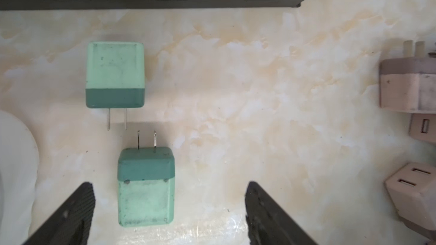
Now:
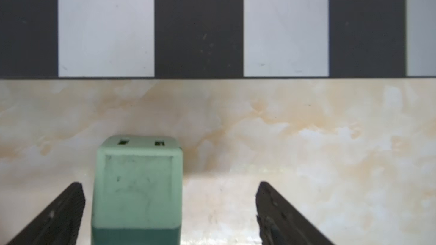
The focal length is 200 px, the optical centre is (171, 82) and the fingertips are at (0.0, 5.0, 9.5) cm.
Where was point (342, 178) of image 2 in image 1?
[257, 75]
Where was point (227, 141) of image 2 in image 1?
[178, 51]
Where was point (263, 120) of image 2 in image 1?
[201, 37]
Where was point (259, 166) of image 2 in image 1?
[201, 67]
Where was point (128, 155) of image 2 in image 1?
[108, 43]
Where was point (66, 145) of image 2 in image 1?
[65, 56]
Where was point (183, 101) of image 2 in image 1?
[146, 24]
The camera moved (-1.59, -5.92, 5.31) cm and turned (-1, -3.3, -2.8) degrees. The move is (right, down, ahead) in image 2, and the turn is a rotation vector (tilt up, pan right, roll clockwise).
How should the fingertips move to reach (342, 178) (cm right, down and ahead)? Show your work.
Match in image 1: (257, 75)
Lens distortion: small
With the camera's turn undone = (257, 75) rotated by (1, 3.3, 2.8) degrees = (271, 76)
Shift in y = 76 - 178 = -102 px
Pixels from centre = 76 - 82 = -6 px
Depth = (focal length * move down - pixels from centre * move ahead) / shift = (200 * (-5.92) - (-6) * 5.31) / (-102) = (-1184 - (-31.86)) / (-102) = -1152.14 / (-102) = 11.3 cm
Right of the camera: about 9.7 cm
Down from the camera: about 5.1 cm
From the fingertips = (right, down, depth) - fingertips = (9.7, 5.1, 11.3) - (0.0, 5.0, 9.5) = (9.7, 0.1, 1.8) cm
If I closed now, would that point be between the fingertips? no
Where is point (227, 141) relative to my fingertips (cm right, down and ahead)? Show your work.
Match in image 1: (178, 51)
Lens distortion: small
With the camera's turn undone = (178, 51) rotated by (1, 3.3, 2.8) degrees = (191, 48)
Shift in y = 48 - 141 = -93 px
Pixels from centre = 48 - 82 = -34 px
Depth = (focal length * move down - pixels from centre * move ahead) / shift = (200 * (-5.92) - (-34) * 5.31) / (-93) = (-1184 - (-180.54)) / (-93) = -1003.46 / (-93) = 10.8 cm
Right of the camera: about 3.0 cm
Down from the camera: about 3.0 cm
From the fingertips = (right, down, depth) - fingertips = (3.0, 3.0, 10.8) - (0.0, 5.0, 9.5) = (3.0, -2.0, 1.3) cm
If I closed now, would that point be between the fingertips? no
